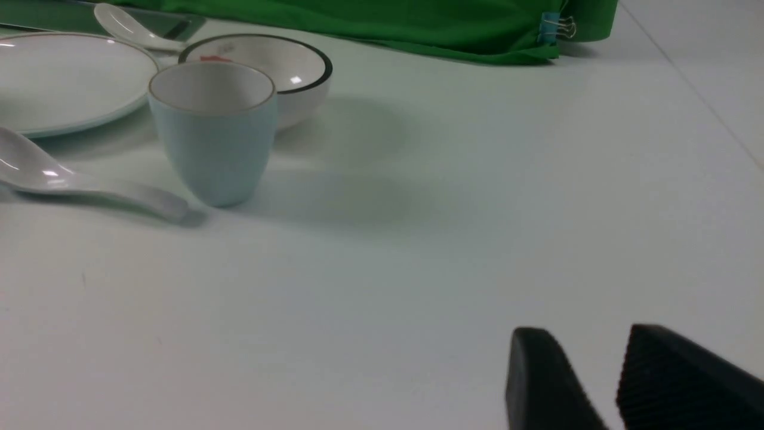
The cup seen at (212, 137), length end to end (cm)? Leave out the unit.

9.6

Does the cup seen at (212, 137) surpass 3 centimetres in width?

yep

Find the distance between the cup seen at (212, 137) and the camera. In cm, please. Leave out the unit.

30.7

